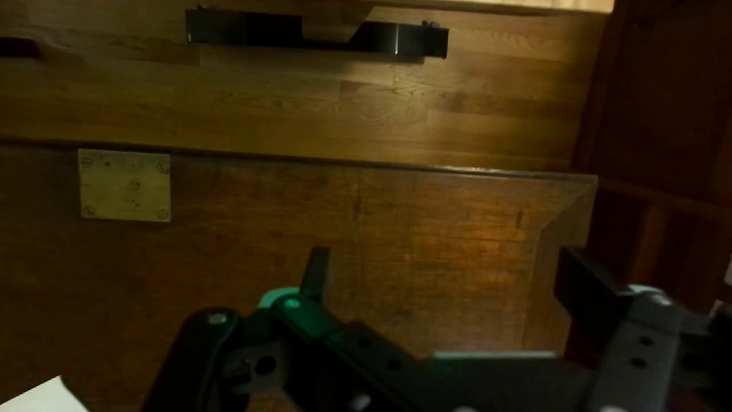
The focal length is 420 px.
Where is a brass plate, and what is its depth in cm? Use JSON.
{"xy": [124, 186], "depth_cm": 39.6}
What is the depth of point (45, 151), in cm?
38.0
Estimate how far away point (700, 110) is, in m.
0.925
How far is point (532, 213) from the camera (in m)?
0.464
